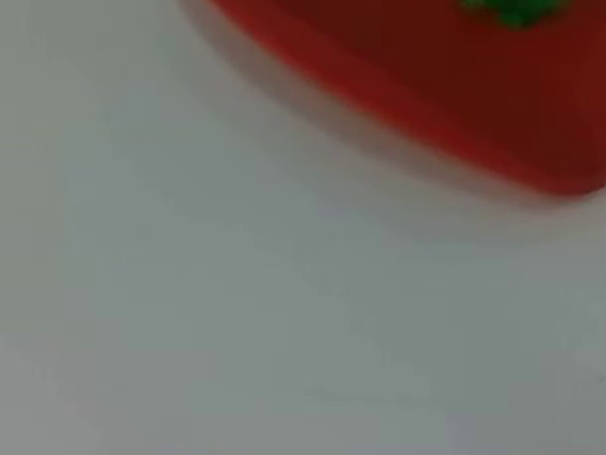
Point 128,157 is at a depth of 540 mm.
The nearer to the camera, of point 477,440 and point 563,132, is point 477,440.
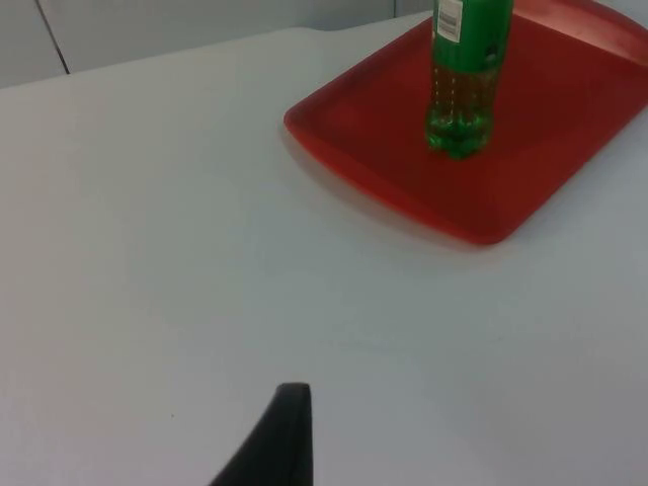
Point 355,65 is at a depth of 669 mm.
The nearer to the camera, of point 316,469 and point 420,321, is point 316,469.
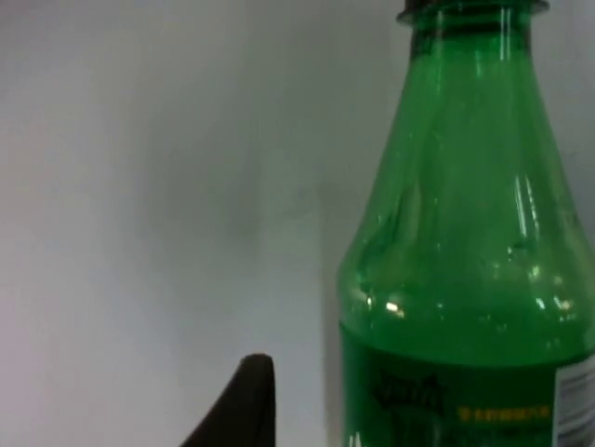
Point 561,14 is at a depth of 158 mm.
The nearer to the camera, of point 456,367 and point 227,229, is point 456,367.
